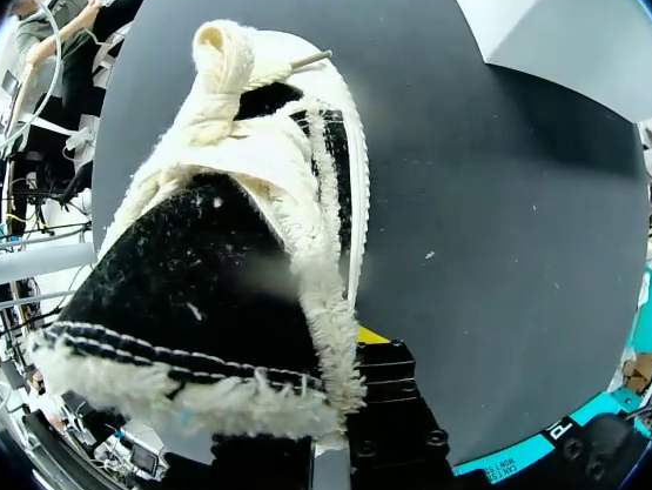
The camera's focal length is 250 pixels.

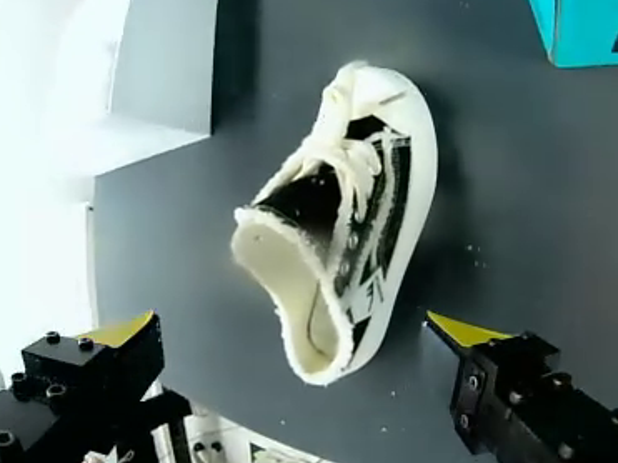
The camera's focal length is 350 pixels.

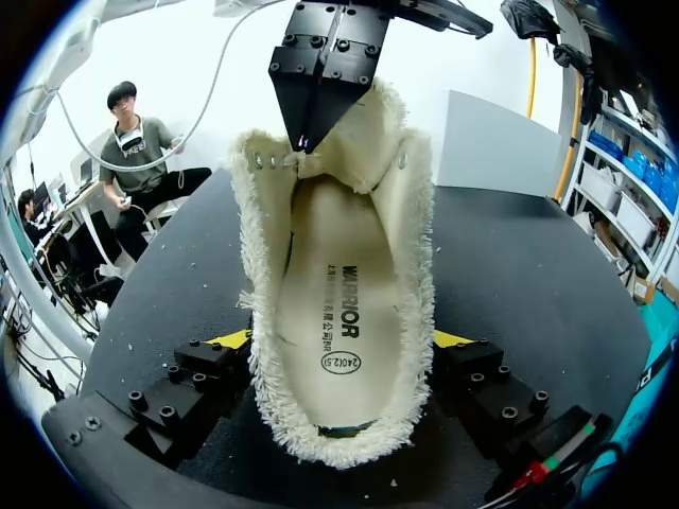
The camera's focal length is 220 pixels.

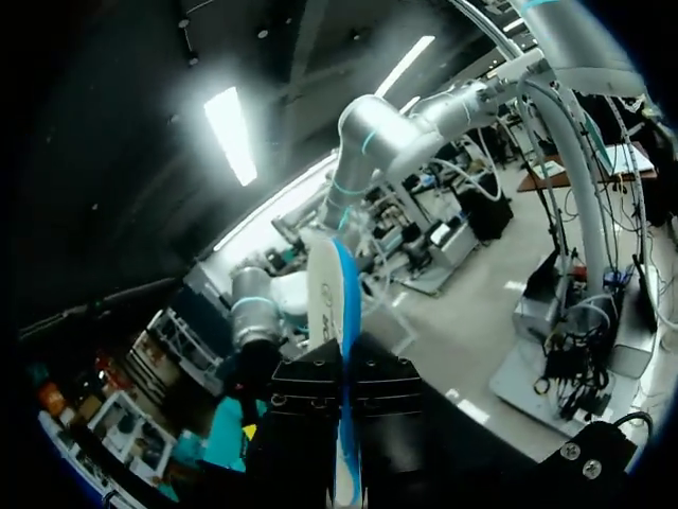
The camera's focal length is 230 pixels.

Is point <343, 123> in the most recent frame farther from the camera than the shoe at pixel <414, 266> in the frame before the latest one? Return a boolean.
true
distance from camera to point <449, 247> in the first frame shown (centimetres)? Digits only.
13.9
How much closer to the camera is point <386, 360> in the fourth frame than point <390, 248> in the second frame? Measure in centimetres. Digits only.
16.1
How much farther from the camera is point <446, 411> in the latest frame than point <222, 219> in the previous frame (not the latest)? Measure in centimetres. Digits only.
10.3
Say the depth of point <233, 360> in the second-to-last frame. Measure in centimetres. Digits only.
7.1
